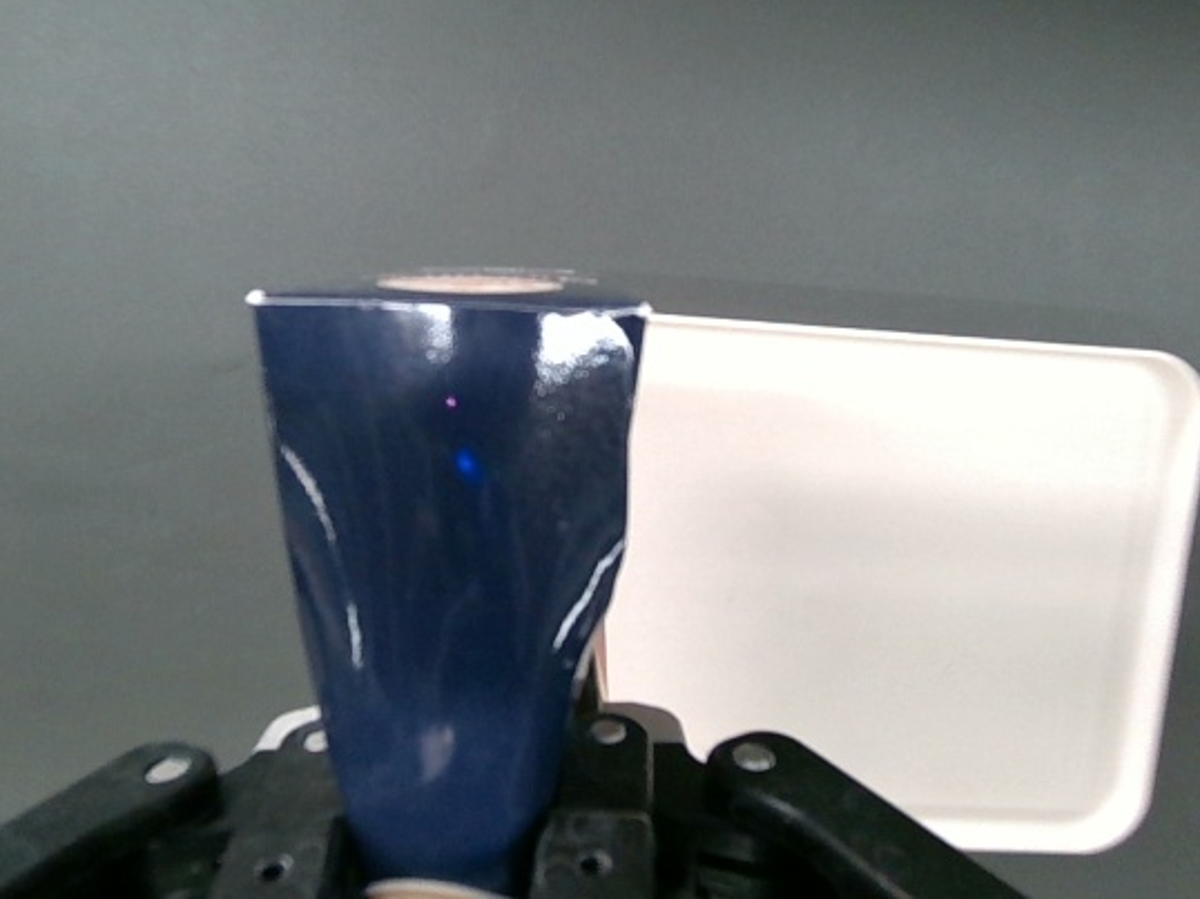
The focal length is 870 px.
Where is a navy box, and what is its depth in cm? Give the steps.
Pixel: (447, 587)
Edge pixels: (295, 584), (611, 591)
Apparent span = √((611 - 295)² + (591 - 584)²) = 316 px
Physical span ≈ 3.9 cm
Distance = focal length × physical span / apparent span = 870 × 3.9 / 316 = 10.7 cm
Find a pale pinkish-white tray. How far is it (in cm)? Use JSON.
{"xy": [893, 565], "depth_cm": 44.0}
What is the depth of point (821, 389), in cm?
42.9
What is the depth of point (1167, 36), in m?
0.423
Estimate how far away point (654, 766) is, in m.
0.111
